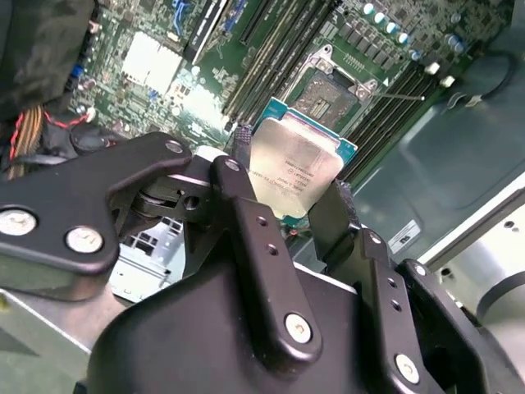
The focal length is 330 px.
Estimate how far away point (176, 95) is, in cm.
32.2
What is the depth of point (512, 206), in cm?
20.3
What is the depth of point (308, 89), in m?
0.312
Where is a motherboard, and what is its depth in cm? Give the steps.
Position in the image: (192, 70)
Opposite edges: (79, 74), (460, 74)
Size in pixels = 460 - 79 = 381 px
True size ~ 36.5 cm
Depth = focal length * true size / size in pixels = 330 * 36.5 / 381 = 31.6 cm
